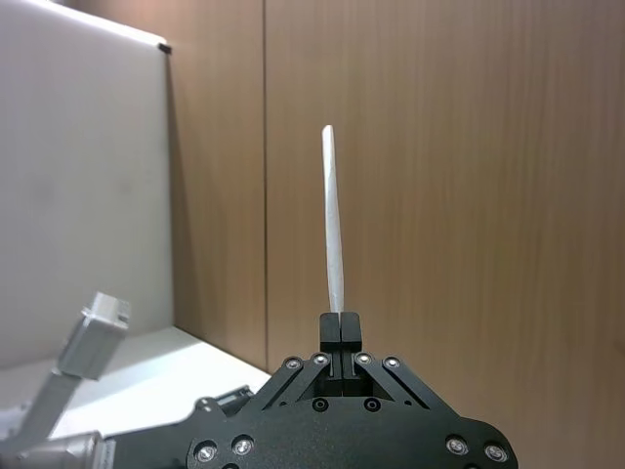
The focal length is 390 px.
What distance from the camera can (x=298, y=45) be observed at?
59.5 cm

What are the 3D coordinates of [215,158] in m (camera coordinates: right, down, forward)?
(-0.201, -0.154, 0.779)

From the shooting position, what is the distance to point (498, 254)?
415 mm

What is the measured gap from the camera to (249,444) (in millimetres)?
103

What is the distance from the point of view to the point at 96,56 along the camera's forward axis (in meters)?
0.758

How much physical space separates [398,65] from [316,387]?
0.443m

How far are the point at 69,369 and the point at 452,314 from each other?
389 mm

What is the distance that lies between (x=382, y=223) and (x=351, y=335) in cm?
37.1

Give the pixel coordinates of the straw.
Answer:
[335, 224]

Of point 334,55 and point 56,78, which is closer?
point 334,55

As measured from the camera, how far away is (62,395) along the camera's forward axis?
241 mm

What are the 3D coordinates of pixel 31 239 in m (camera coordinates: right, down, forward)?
(-0.529, 0.010, 0.711)

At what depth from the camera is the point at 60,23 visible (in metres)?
0.708

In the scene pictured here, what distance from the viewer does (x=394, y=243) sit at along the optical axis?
0.508 meters

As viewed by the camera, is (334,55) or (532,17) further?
(334,55)

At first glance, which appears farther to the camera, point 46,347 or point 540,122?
point 46,347

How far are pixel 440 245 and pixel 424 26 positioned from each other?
0.857ft

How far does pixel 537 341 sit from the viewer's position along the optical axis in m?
0.396
